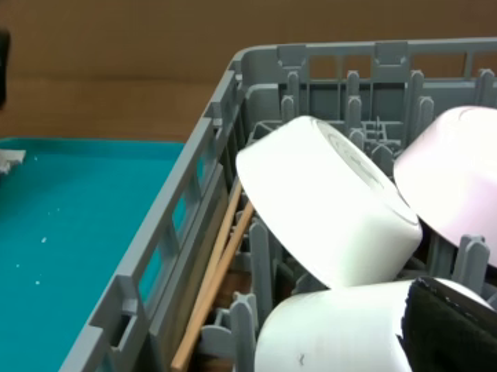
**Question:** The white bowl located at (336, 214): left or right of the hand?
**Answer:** Right.

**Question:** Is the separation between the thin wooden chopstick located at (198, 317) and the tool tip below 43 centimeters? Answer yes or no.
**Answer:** Yes.

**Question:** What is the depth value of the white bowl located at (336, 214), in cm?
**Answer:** 22.3 centimeters.

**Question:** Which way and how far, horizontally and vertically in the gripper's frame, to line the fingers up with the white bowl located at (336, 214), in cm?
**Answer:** Right 7.3 centimeters; down 5.7 centimeters.

